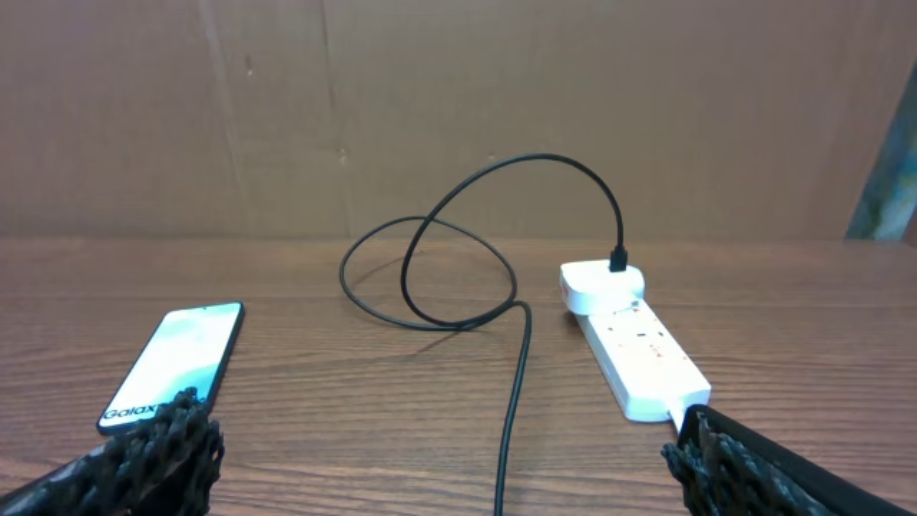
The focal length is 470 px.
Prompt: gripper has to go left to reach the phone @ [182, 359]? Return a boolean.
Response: true

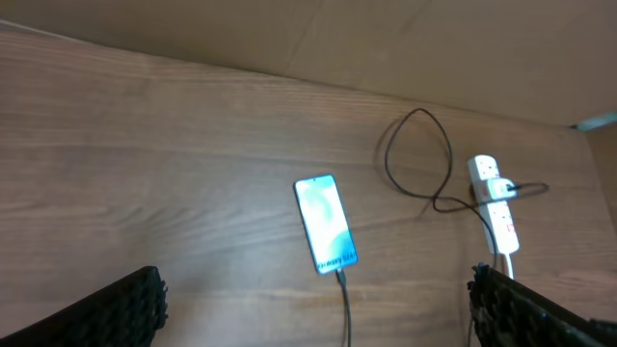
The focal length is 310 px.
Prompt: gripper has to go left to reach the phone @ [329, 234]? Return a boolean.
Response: false

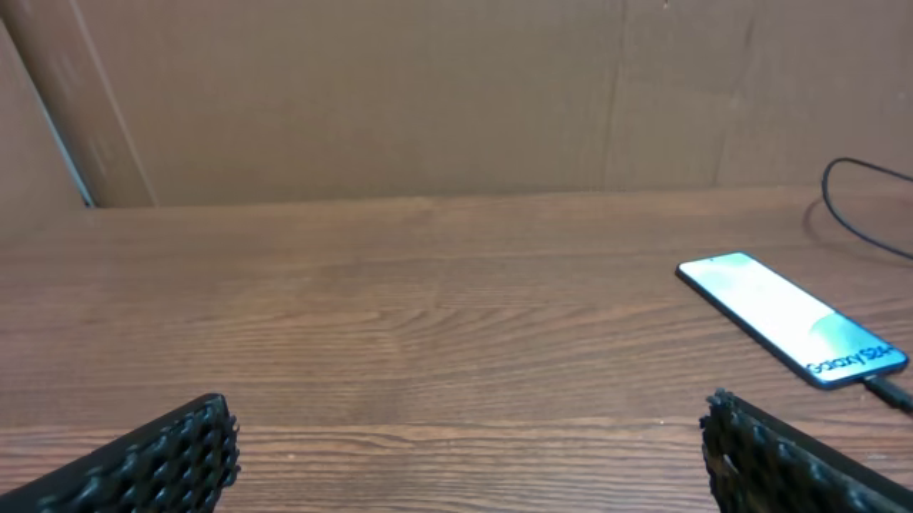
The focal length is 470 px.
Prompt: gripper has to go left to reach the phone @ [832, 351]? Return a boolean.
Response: false

